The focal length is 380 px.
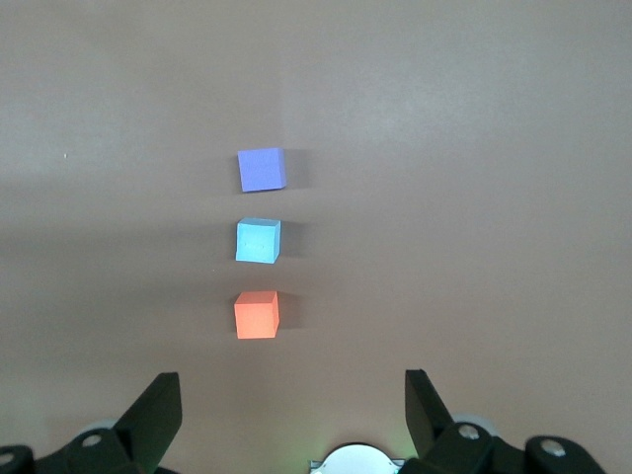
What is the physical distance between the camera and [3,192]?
2.151ft

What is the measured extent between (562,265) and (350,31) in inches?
20.21

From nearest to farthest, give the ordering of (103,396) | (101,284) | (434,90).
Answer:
(434,90)
(101,284)
(103,396)

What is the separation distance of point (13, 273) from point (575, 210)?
98.0cm

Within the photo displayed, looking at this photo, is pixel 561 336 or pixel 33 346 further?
pixel 33 346

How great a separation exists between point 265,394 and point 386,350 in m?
0.243

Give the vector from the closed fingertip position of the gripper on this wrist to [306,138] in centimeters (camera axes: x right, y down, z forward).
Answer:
(-0.8, -22.0, 44.9)

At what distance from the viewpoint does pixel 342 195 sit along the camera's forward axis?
630 mm

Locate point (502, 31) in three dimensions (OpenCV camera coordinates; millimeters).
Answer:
(275, -310, 566)

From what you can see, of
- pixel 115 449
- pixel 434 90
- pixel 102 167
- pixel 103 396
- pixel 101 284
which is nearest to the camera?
pixel 115 449

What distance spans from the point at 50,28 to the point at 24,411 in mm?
708

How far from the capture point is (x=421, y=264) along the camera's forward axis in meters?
0.648

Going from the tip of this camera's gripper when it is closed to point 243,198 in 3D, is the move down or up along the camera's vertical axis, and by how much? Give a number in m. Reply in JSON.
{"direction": "up", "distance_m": 0.126}

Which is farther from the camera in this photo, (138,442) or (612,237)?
(612,237)

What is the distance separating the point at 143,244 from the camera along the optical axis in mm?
665

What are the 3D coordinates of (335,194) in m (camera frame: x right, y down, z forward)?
(0.028, -0.073, 0.630)

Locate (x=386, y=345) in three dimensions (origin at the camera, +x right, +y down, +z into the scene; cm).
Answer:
(12.2, 19.1, 68.3)

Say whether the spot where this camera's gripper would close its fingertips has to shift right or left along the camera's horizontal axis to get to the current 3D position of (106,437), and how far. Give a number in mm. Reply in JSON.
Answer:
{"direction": "left", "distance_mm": 48}

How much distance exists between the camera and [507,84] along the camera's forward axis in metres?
0.581

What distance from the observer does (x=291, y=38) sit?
1.911 feet

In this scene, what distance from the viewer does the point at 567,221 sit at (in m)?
0.621

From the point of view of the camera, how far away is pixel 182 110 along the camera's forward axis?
2.012 feet

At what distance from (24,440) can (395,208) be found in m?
0.862

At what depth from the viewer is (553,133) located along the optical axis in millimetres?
593

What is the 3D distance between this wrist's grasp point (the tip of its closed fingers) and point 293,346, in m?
0.546

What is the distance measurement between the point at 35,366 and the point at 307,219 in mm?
601

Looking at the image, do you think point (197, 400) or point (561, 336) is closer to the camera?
point (561, 336)
